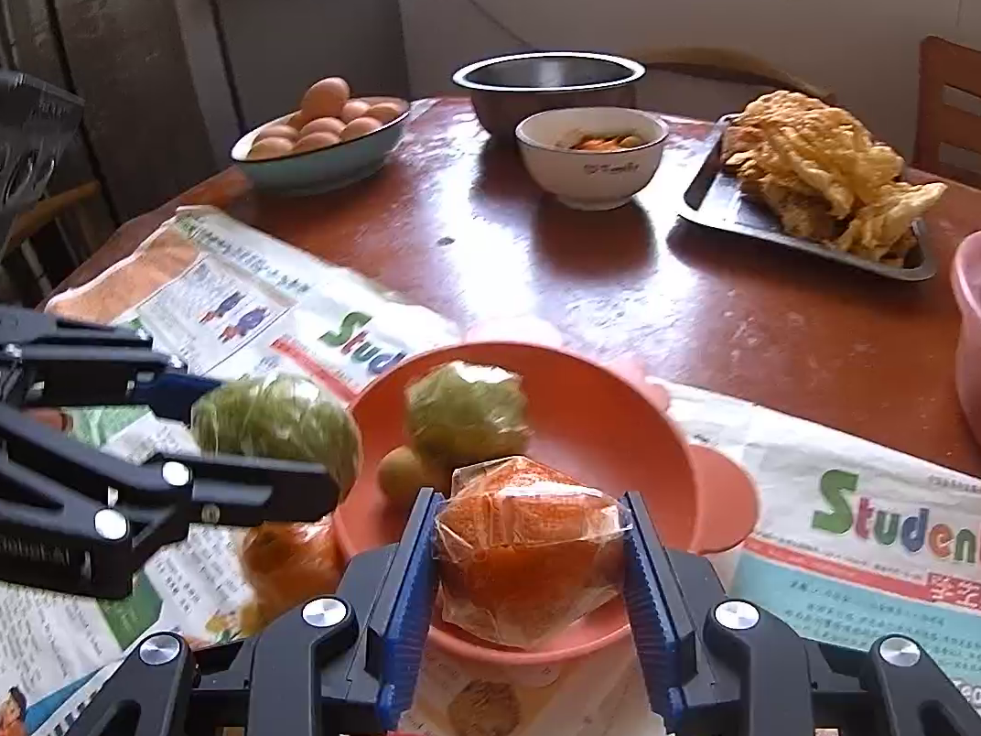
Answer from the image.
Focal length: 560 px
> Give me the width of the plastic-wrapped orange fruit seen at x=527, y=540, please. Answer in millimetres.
35 mm.
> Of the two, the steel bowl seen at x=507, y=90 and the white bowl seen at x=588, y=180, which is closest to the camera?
The white bowl.
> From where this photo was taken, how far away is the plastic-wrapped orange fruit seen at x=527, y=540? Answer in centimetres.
9.9 cm.
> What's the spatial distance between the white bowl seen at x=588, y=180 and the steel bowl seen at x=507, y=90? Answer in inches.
5.8 in.
